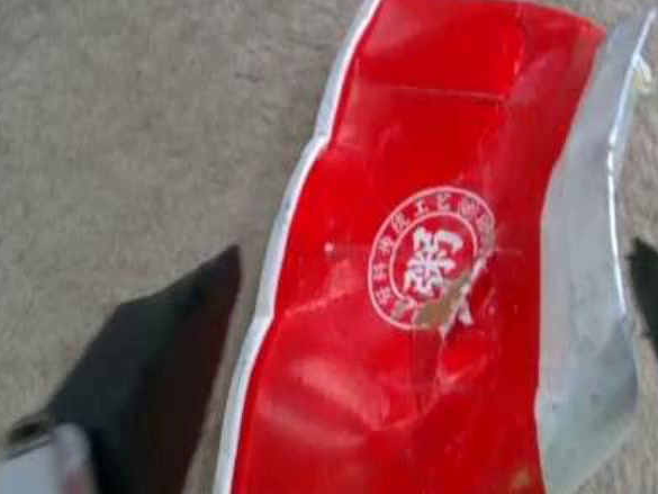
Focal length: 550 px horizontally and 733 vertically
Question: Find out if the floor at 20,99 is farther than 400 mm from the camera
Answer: No

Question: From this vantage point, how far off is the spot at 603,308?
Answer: 9.9 cm

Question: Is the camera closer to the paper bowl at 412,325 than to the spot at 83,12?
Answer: Yes

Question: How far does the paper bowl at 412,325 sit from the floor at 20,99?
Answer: 15.5 cm

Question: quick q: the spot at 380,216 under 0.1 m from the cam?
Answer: No

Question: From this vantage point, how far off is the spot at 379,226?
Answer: 16.3 cm

